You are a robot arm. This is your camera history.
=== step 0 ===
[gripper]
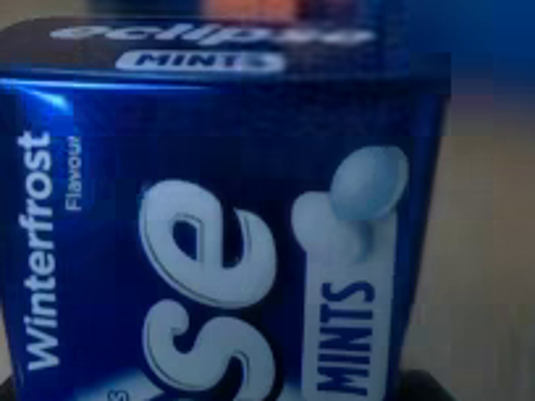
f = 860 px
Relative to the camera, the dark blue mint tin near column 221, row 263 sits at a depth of 6.3 centimetres.
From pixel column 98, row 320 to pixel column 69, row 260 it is 0.5 centimetres.
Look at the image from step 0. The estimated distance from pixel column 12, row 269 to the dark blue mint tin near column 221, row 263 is 1.6 centimetres.
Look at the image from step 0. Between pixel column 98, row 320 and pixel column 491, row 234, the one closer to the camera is pixel column 98, row 320.
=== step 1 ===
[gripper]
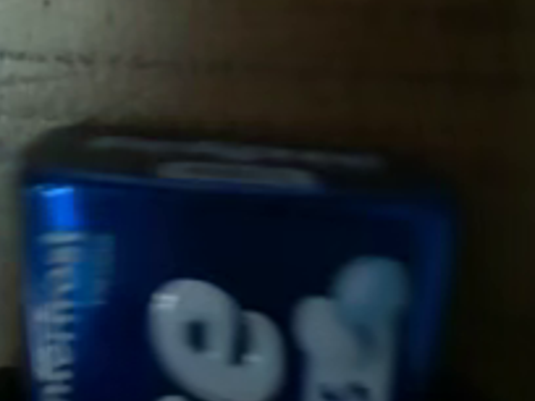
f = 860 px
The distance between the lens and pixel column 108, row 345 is 7.4 centimetres.
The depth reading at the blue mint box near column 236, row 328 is 7.3 centimetres.
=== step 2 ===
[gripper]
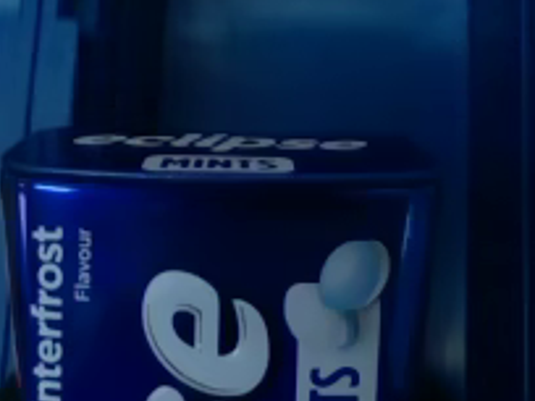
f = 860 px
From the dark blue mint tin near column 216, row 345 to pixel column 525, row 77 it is 12.7 centimetres.
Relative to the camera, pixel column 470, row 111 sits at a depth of 21.2 centimetres.
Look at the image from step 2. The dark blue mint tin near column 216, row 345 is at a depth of 6.6 centimetres.
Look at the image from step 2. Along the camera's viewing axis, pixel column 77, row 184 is 6.5 centimetres out.
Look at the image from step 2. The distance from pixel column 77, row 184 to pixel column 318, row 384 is 2.4 centimetres.
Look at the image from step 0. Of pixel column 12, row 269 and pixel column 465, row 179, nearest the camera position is pixel column 12, row 269.
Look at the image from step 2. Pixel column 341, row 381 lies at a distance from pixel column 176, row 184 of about 1.9 centimetres.
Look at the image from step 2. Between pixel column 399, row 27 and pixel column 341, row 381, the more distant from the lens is pixel column 399, row 27.
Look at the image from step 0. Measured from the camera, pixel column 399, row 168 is 6.1 centimetres away.
